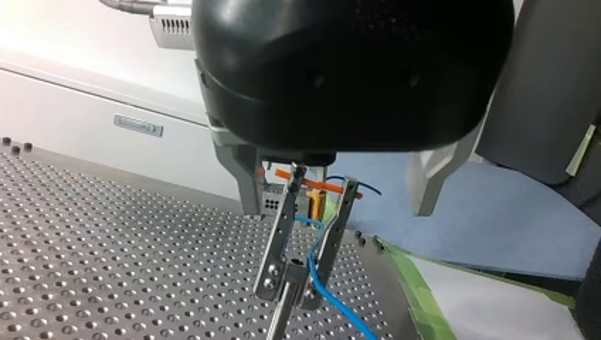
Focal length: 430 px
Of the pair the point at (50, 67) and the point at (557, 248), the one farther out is the point at (50, 67).
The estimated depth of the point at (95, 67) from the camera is 1.104 m.
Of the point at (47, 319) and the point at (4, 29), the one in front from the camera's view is the point at (47, 319).
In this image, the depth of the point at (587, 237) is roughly 0.855 m.
